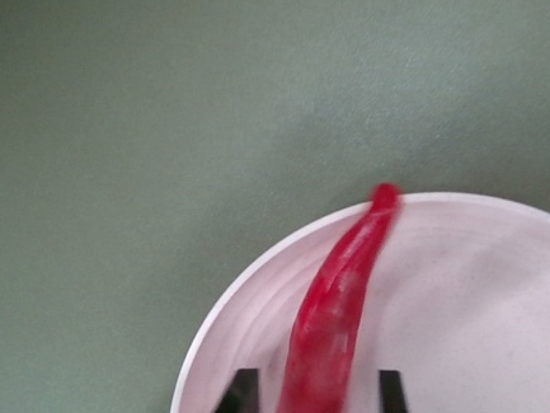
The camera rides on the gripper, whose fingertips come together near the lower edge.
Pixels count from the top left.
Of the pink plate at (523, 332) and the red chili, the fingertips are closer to the red chili.
